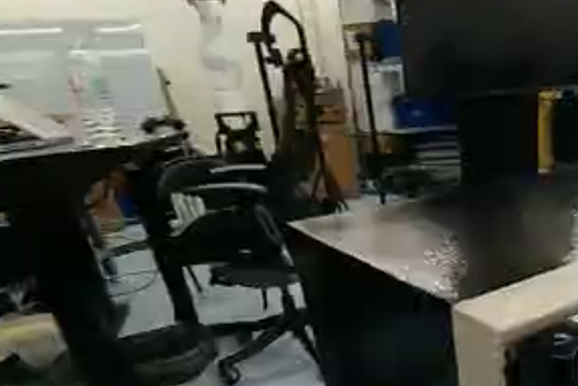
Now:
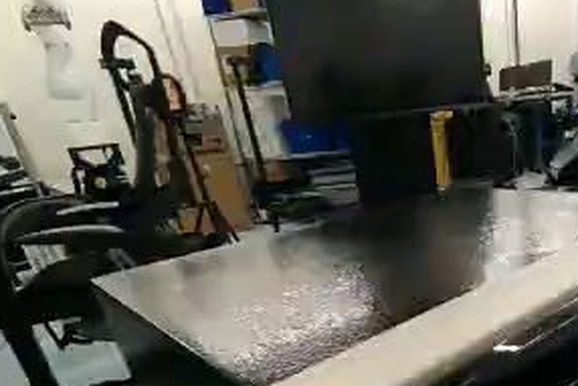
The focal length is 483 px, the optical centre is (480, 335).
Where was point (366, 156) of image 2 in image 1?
[473, 133]
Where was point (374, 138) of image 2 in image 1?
[482, 115]
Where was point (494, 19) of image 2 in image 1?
out of view
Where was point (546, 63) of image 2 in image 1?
out of view
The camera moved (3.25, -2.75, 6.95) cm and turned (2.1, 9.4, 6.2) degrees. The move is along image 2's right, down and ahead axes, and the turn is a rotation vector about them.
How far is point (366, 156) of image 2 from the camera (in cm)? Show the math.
Match in image 1: (473, 133)
Lens distortion: small
Without the rotation = (473, 133) rotated by (-2.1, -9.4, -6.2) degrees = (373, 156)
Disparity in x = 373 − 366 = 7 px, too small to triangulate
Estimated depth ≈ 387.4 cm
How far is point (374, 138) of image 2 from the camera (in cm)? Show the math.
Match in image 1: (482, 115)
Lens distortion: small
Without the rotation = (482, 115) rotated by (-2.1, -9.4, -6.2) degrees = (380, 138)
Disparity in x = 380 − 374 = 6 px, too small to triangulate
Estimated depth ≈ 380.1 cm
